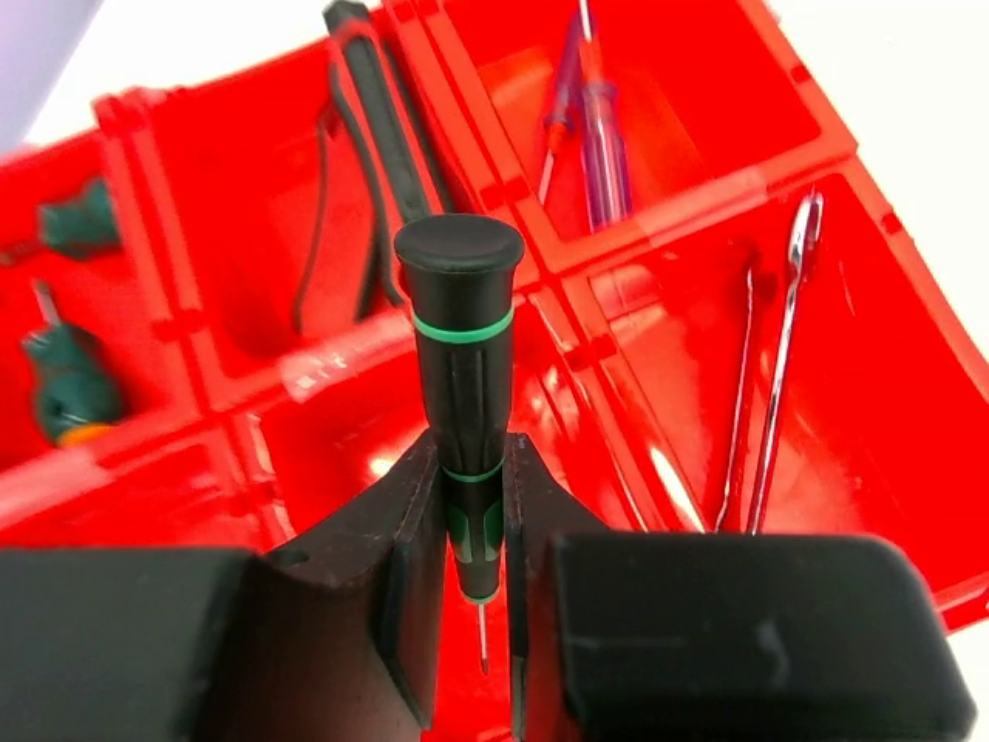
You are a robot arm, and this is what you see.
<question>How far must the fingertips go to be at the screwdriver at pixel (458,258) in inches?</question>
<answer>Around 2.8 inches</answer>
